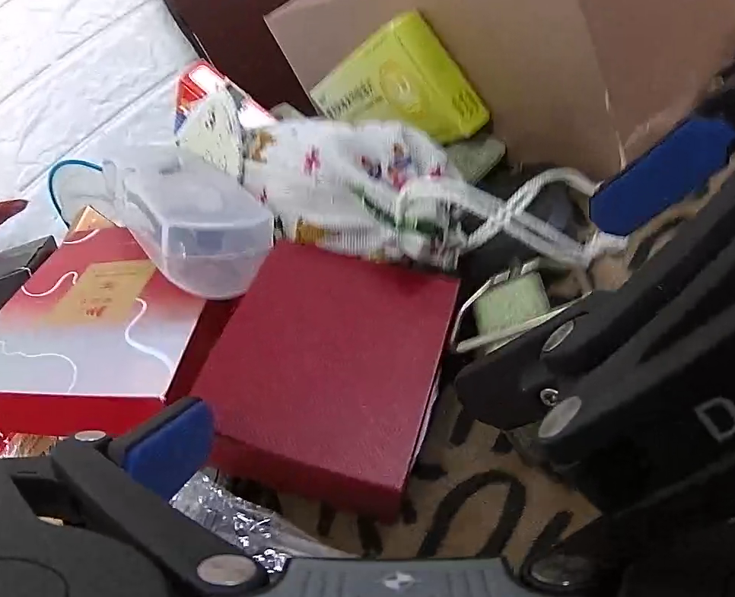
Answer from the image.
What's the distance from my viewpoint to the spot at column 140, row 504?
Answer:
approximately 0.077 m
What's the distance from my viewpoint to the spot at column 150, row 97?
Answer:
approximately 0.450 m
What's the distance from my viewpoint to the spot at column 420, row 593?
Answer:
approximately 0.059 m
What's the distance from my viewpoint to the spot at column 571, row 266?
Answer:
approximately 0.198 m
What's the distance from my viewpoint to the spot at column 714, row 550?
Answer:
approximately 0.057 m
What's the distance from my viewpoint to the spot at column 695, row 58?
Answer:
approximately 0.230 m
